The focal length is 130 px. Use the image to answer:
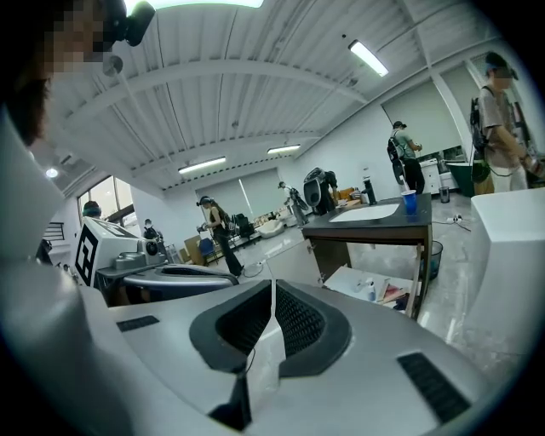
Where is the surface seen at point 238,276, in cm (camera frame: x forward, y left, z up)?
(233.0, 64.8, -113.0)

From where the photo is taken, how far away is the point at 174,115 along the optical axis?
1390mm

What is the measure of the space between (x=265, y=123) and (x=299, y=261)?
3083 mm

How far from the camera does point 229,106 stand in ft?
5.730

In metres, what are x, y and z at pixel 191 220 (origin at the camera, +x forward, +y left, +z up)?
(4.149, 2.886, -0.106)

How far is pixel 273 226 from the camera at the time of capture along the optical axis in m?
4.772

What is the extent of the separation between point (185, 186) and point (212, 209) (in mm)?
2909

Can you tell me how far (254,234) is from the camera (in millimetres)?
4632

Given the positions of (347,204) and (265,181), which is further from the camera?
(265,181)

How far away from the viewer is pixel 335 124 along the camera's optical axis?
127.70 inches

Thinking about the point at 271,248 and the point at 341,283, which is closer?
the point at 341,283

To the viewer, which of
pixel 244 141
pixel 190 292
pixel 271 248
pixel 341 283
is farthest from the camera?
pixel 271 248

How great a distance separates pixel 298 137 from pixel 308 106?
113.8 cm

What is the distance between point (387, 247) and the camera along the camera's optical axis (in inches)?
52.18

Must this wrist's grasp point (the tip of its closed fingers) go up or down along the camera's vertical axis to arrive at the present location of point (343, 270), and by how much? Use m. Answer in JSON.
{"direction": "down", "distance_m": 0.431}

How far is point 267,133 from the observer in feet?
10.172

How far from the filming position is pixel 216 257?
3.844m

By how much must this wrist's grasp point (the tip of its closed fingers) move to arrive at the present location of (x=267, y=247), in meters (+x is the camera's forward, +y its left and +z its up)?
(3.533, 0.124, -0.792)

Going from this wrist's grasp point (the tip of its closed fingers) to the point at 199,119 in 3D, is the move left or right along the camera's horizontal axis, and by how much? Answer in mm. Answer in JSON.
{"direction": "left", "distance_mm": 1266}

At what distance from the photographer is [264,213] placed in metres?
5.209

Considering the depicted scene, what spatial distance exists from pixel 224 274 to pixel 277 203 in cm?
532.5

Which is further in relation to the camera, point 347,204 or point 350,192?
point 350,192

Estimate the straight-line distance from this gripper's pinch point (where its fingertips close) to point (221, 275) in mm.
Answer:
46

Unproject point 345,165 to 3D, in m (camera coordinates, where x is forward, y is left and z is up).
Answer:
(3.654, -2.339, 1.683)

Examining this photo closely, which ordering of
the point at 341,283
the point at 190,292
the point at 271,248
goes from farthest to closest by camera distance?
the point at 271,248
the point at 341,283
the point at 190,292

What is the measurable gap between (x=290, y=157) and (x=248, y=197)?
2.693 meters

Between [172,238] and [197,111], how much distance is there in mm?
4042
